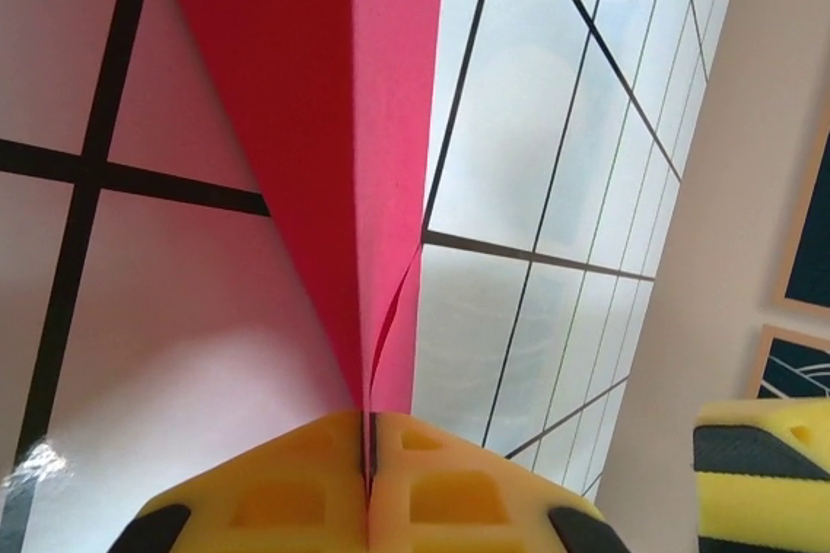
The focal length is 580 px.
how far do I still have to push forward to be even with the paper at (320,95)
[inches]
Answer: 1.1 in
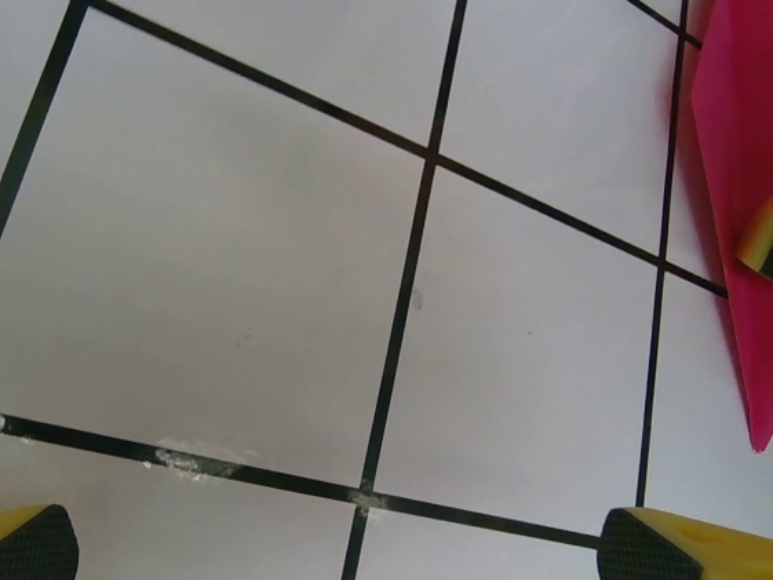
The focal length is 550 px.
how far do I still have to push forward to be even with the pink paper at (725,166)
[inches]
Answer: 5.8 in
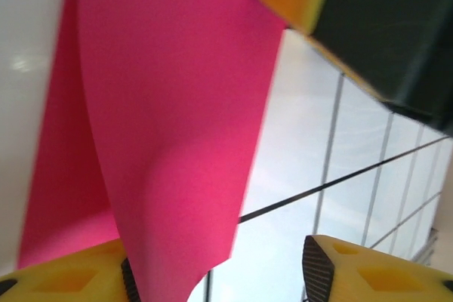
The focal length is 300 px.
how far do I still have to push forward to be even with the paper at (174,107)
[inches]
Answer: 1.5 in
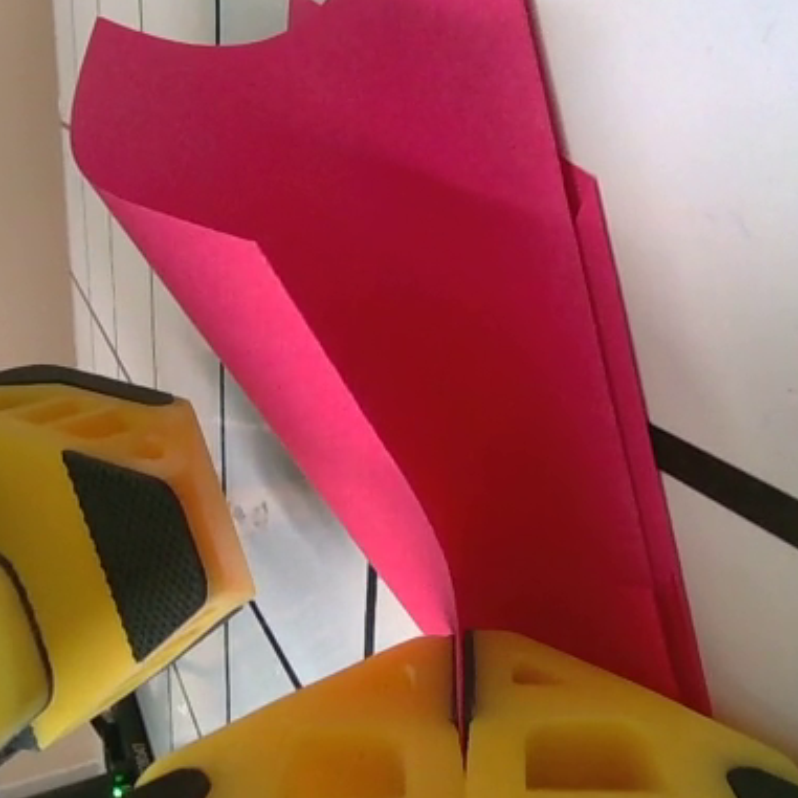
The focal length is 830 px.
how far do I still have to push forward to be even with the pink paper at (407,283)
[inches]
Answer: 1.3 in
